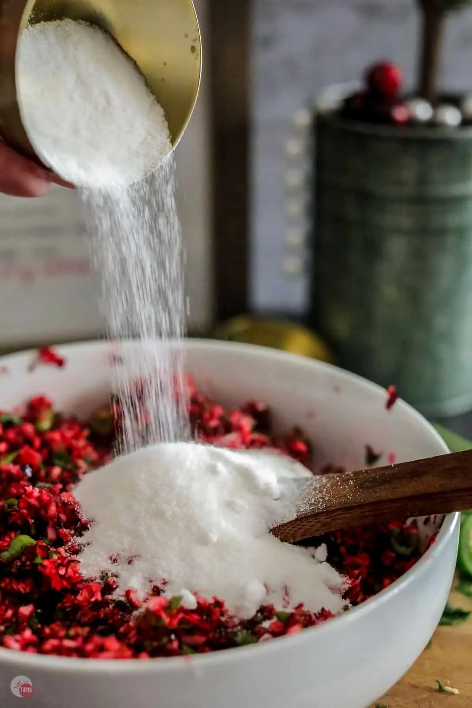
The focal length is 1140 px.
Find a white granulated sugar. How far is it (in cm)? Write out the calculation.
Location: (204, 527)
Edges: (75, 491), (342, 578)
Apparent span = √((342 - 75)² + (578 - 491)²) = 281 px
Real span ≈ 10.3 cm
Distance from the camera = focal length · real span / apparent span = 1140 · 10.3 / 281 = 41.8 cm
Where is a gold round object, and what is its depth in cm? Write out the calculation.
Location: (275, 337)
Edges: (220, 325), (330, 353)
Apparent span = √((330 - 220)² + (353 - 325)²) = 114 px
Real span ≈ 6.7 cm
Distance from the camera = focal length · real span / apparent span = 1140 · 6.7 / 114 = 67.0 cm
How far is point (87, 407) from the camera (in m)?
0.524
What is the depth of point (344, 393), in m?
0.492
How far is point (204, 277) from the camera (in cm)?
73.7
